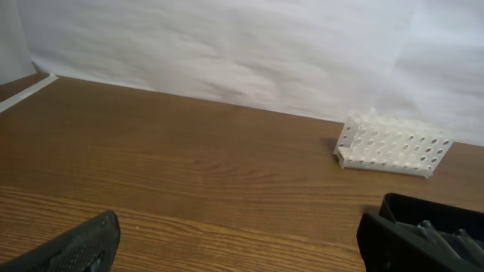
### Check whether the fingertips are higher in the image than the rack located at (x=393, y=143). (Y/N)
N

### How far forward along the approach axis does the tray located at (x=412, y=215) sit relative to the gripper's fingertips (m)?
0.200 metres

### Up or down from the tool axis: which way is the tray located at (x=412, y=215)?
down

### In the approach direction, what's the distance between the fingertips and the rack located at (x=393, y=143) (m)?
0.336 metres

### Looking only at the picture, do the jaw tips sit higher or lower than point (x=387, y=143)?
lower

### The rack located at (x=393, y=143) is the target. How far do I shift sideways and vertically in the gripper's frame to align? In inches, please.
right by 10.4 inches / down by 5.3 inches

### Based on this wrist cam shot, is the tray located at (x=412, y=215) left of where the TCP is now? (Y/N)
N

